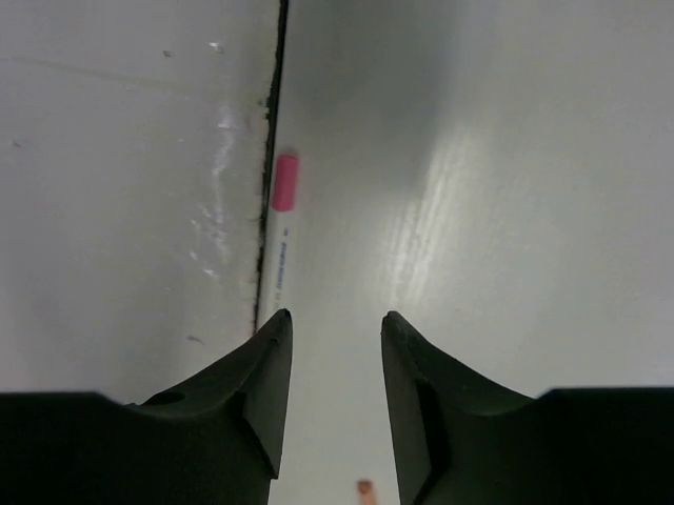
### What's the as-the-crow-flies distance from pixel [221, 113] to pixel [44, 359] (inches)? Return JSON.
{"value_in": 9.5}

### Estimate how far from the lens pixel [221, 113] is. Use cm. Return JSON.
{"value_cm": 22.0}

